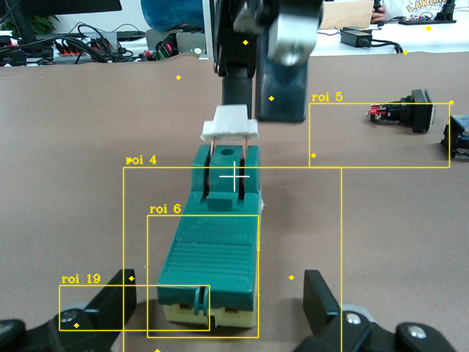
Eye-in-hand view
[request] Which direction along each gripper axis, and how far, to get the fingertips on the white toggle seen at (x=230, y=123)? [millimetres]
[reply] 6 mm right / 97 mm up / 41 mm forward
